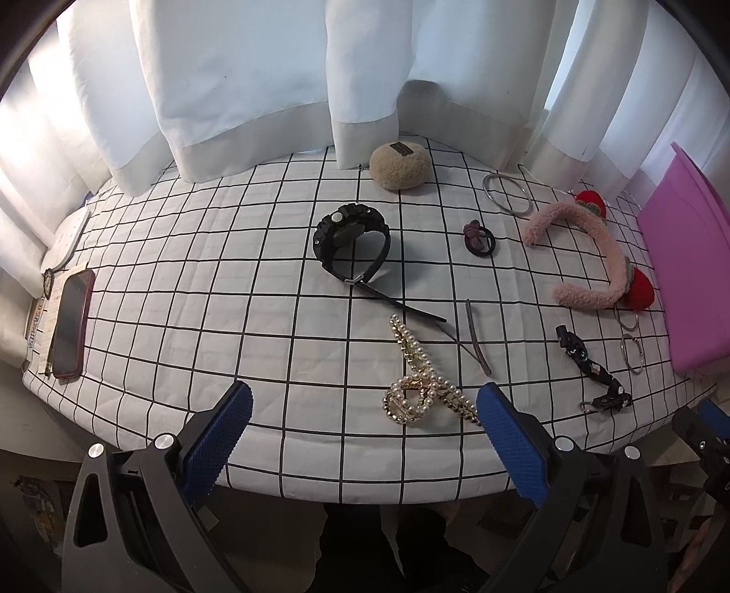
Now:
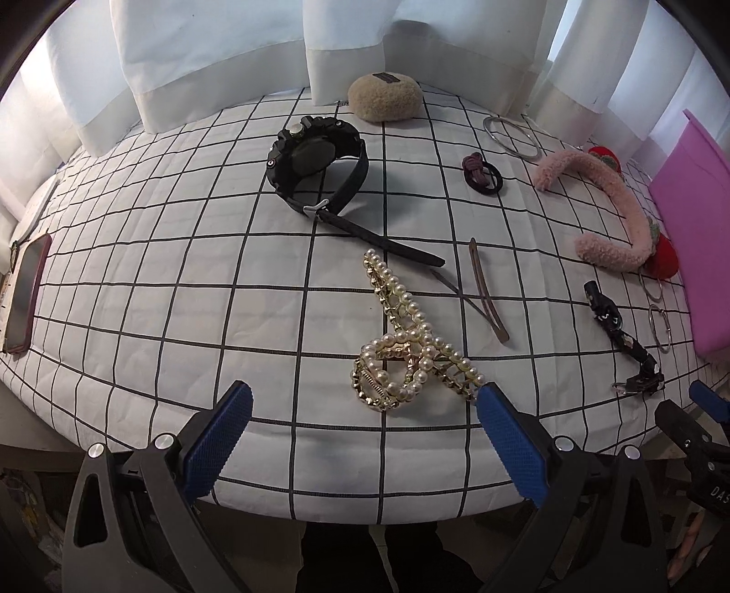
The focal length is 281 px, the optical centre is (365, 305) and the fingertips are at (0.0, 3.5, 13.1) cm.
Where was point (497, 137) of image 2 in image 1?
[494, 196]
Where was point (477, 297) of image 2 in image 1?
[469, 343]
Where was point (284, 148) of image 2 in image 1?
[327, 232]
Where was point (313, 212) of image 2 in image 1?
[351, 284]
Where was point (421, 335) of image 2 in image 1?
[429, 375]
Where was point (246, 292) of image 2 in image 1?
[302, 341]
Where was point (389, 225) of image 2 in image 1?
[406, 289]
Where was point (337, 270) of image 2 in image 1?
[370, 325]
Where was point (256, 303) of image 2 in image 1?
[310, 350]
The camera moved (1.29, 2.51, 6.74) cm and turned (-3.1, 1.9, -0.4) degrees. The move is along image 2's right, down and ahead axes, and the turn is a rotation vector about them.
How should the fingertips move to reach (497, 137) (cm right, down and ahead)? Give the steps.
Match in image 1: (494, 196)
Lens distortion: too large to triangulate
Depth by eye ≈ 22.9 cm
Right of the camera ≈ 13.7 cm
Down from the camera ≈ -17.5 cm
From the fingertips = (right, down, depth) − fingertips = (13.7, -17.5, 22.9) − (0.0, 3.5, 13.1) = (13.7, -21.0, 9.8) cm
Between the fingers? no
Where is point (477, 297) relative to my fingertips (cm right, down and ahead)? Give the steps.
Match in image 1: (469, 343)
Lens distortion: too large to triangulate
Depth by eye ≈ 16.2 cm
Right of the camera ≈ 6.8 cm
Down from the camera ≈ -0.5 cm
From the fingertips = (right, down, depth) − fingertips = (6.8, -0.5, 16.2) − (0.0, 3.5, 13.1) = (6.8, -4.0, 3.1) cm
Between the fingers? no
